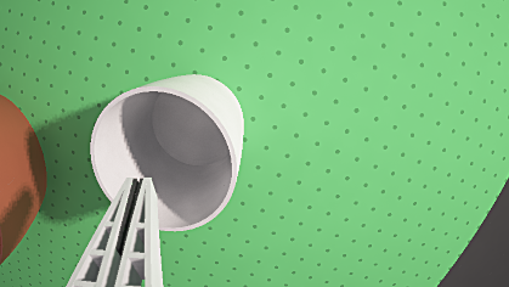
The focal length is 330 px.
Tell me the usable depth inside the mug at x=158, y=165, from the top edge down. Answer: approx. 7.7cm
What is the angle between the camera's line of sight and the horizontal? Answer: approx. 71 degrees
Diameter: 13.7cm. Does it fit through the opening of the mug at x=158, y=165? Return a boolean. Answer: false
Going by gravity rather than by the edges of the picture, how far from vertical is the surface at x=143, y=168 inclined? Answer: approx. 3 degrees
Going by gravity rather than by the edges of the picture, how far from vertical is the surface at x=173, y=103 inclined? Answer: approx. 90 degrees
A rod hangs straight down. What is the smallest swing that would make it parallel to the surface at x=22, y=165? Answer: approx. 11 degrees
